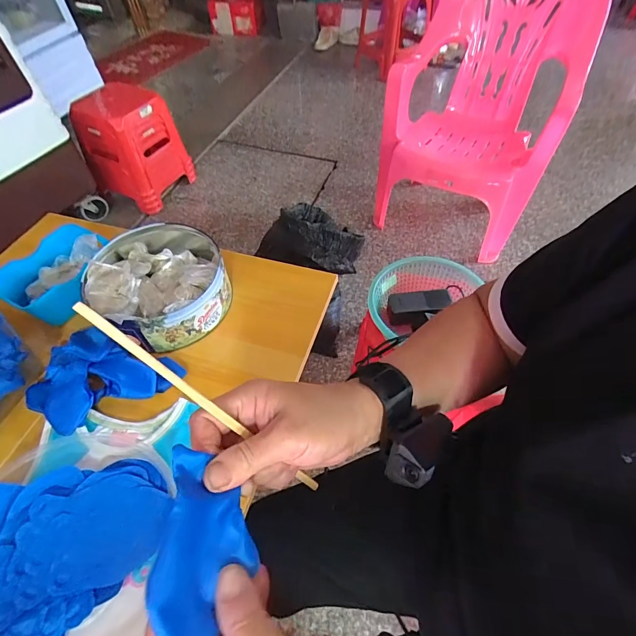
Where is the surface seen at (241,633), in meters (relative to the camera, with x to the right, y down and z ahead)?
(-0.038, 0.156, 0.181)

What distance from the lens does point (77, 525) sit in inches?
14.42

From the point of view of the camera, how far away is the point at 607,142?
1552 mm

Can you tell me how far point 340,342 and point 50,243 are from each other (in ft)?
2.335

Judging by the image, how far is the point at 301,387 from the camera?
0.268 metres

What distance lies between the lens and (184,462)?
8.70 inches

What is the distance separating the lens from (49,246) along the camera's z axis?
21.89 inches

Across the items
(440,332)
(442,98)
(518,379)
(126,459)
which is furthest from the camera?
(442,98)

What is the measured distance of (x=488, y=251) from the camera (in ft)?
3.841

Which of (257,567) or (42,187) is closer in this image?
(257,567)

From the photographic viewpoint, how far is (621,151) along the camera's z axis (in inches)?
59.65

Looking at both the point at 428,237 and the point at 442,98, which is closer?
the point at 428,237

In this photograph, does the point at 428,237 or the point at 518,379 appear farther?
the point at 428,237

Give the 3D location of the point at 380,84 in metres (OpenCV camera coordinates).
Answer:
(0.322, -1.200, 1.873)

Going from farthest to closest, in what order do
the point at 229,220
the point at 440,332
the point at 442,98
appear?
the point at 442,98 → the point at 229,220 → the point at 440,332

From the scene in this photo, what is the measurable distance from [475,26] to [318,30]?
1263 millimetres

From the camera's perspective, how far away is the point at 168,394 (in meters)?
0.469

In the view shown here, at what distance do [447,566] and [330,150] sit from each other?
156.3 cm

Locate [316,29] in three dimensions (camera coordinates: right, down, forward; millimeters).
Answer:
(-7, -1574, 1989)

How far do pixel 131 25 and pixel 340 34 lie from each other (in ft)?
3.696

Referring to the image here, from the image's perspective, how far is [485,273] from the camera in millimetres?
1172

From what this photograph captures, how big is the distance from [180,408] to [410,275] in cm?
54.5

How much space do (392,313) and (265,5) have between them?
6.239ft
